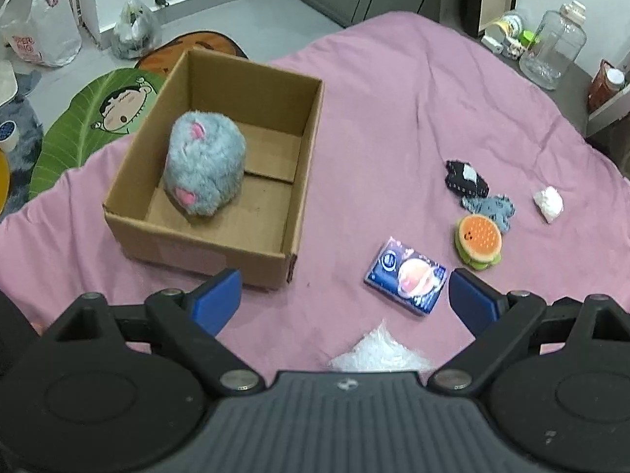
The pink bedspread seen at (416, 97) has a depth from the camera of 52.8 cm.
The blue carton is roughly 7.2 cm across.
